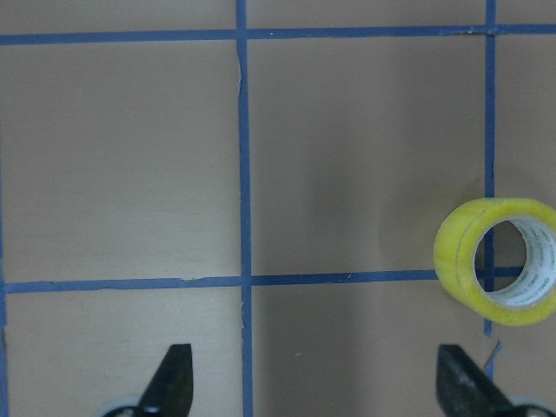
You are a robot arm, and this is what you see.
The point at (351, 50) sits 15.4 inches from the camera.
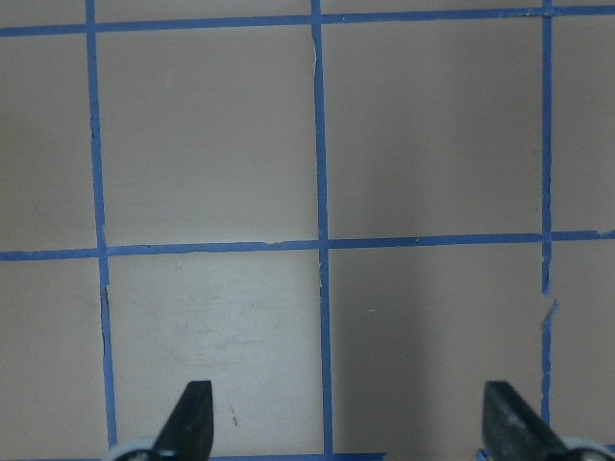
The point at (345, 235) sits 18.9 inches from the camera.
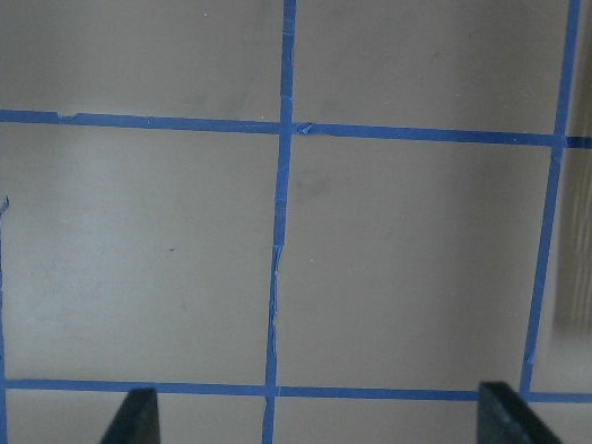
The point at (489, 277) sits 18.9 inches from the camera.
